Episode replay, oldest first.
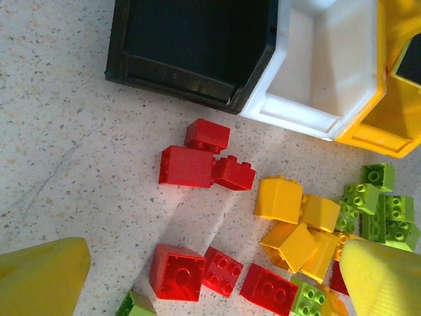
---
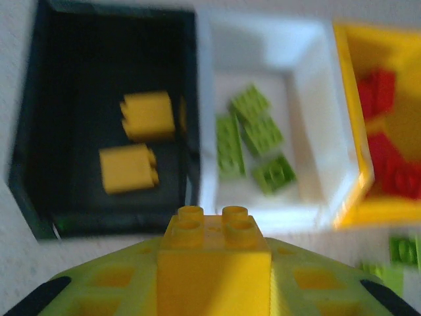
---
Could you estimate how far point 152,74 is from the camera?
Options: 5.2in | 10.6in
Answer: 10.6in
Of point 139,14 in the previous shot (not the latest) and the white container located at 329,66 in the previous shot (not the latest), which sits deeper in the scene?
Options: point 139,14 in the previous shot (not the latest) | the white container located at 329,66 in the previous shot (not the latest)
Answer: the white container located at 329,66 in the previous shot (not the latest)
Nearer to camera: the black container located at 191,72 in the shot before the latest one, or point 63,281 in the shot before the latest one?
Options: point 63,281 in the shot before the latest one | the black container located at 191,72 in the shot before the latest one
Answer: point 63,281 in the shot before the latest one
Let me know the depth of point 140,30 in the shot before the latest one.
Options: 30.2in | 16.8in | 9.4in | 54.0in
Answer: 9.4in
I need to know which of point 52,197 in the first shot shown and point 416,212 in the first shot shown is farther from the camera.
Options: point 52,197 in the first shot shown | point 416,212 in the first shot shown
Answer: point 416,212 in the first shot shown
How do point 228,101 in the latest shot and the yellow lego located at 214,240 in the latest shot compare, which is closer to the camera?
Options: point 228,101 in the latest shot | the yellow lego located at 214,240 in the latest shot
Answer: the yellow lego located at 214,240 in the latest shot
